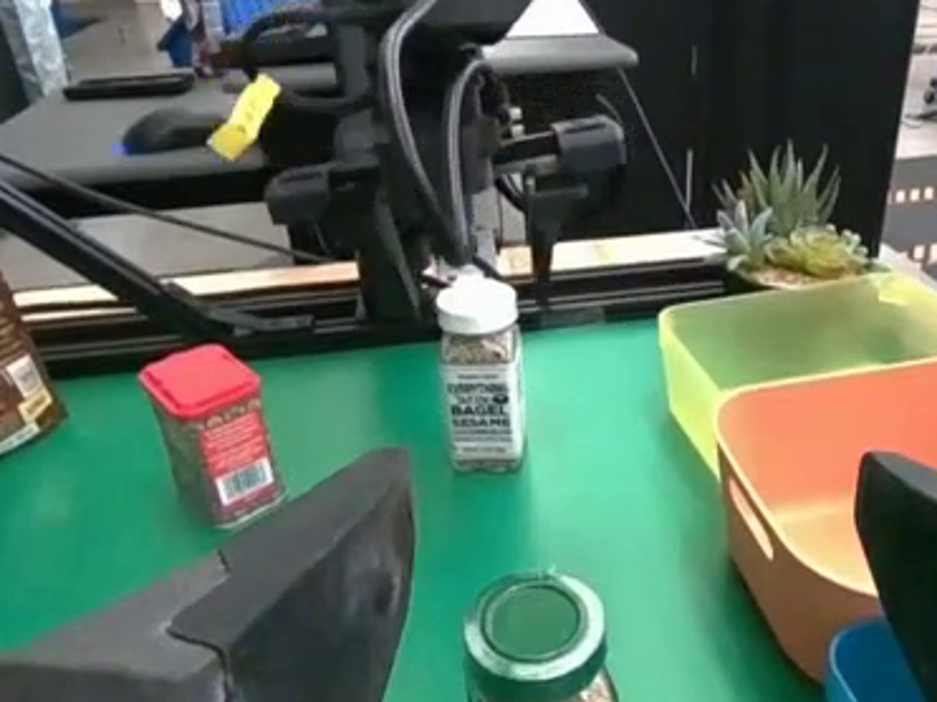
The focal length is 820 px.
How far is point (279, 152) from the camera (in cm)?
91.4
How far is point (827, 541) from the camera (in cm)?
43.0
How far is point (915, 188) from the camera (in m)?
3.611
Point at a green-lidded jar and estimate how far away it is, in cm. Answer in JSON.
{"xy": [541, 690], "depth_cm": 24.0}
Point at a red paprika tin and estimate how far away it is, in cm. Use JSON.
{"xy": [198, 385], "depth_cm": 44.0}
